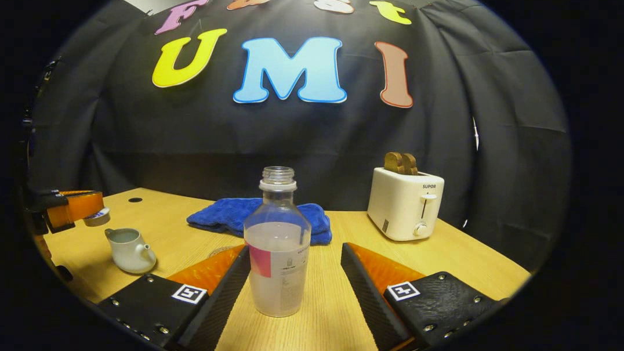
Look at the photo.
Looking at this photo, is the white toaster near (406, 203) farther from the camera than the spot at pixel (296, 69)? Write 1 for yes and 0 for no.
0

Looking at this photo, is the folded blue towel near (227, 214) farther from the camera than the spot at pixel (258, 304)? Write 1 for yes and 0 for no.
1

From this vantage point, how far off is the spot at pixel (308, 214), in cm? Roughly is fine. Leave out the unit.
47

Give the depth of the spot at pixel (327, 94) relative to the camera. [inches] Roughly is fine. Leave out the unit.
21

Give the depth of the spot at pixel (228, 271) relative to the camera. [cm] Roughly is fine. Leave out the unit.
10

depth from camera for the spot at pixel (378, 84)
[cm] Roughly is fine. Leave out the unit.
51

